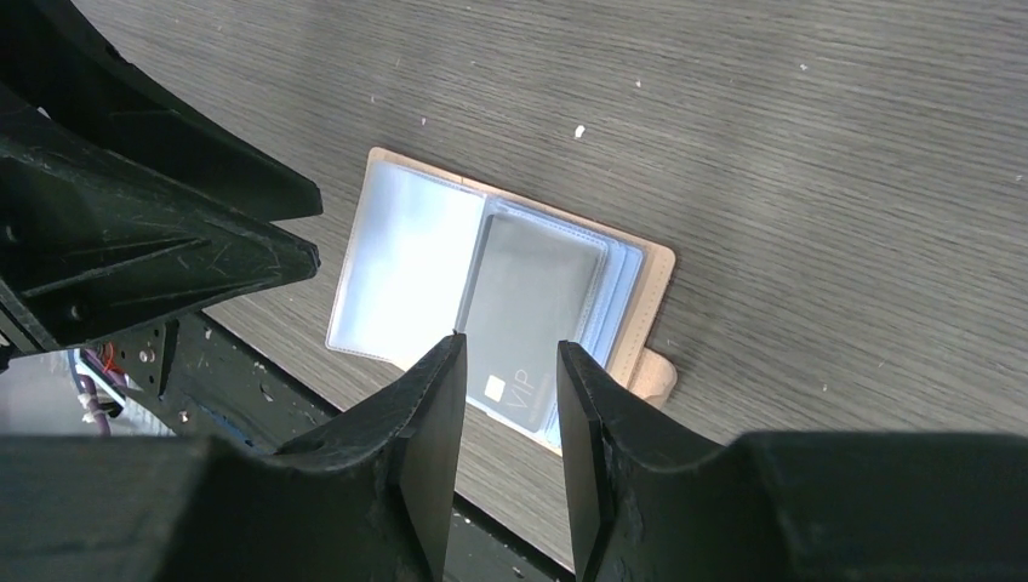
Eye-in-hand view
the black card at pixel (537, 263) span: 8.7 cm
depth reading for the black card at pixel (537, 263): 22.1 cm
